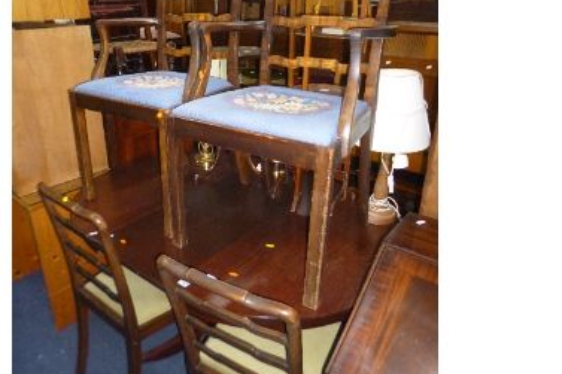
From where the picture was taken, the wooden dining table is about 1.6 m away.
The table lamp has a depth from the camera of 1.5 m.
The camera's distance to the blue upholstered seat seen at column 276, row 113 comes out to 1.4 m.
